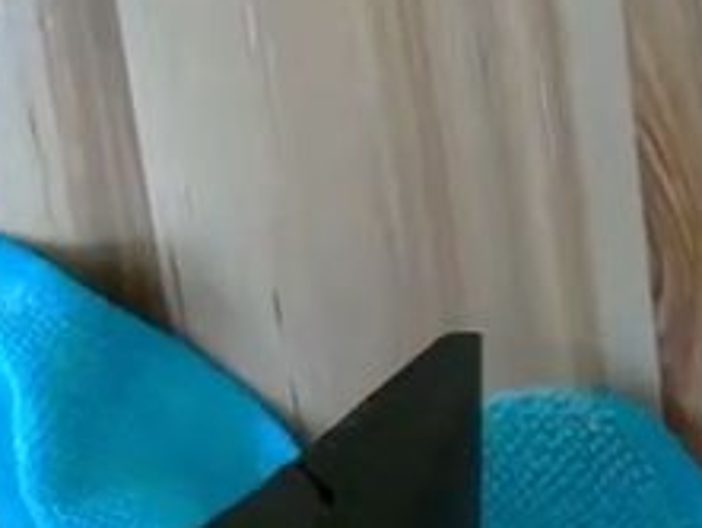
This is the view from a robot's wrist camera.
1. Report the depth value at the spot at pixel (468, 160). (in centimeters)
The camera is 15 centimeters from the spot at pixel (468, 160).
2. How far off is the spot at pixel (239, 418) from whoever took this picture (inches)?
About 7 inches.
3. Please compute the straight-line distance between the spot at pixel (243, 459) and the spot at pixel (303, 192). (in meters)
Around 0.05 meters.
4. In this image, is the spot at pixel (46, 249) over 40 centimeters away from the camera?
no
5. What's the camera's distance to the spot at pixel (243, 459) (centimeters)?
I'd estimate 18 centimeters.
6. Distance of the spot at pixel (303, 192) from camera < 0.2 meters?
yes
